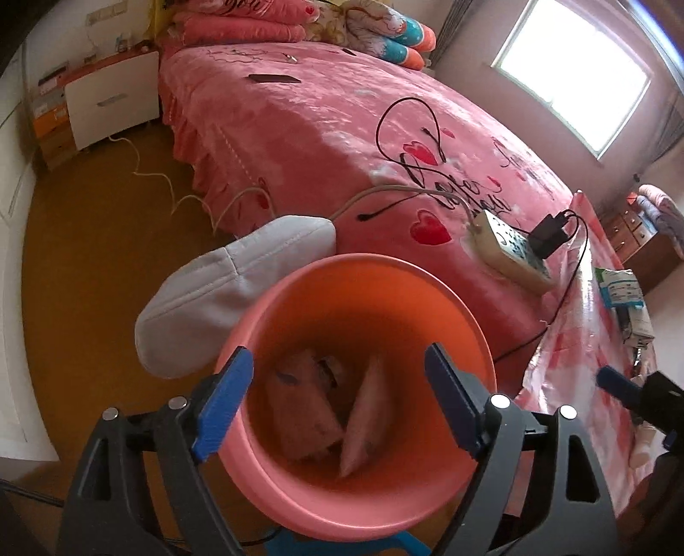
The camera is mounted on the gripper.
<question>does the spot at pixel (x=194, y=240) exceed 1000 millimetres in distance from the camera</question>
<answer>nope</answer>
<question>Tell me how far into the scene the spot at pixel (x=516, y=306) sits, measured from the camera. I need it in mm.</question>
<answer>285 millimetres.</answer>
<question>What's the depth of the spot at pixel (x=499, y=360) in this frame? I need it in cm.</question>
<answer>About 25.3 centimetres from the camera.</answer>
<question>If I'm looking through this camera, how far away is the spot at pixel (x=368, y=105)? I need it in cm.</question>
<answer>Close to 54.6 centimetres.</answer>
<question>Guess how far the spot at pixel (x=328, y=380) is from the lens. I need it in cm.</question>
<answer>26.3 centimetres from the camera.</answer>
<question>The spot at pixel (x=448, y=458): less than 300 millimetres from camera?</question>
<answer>yep</answer>
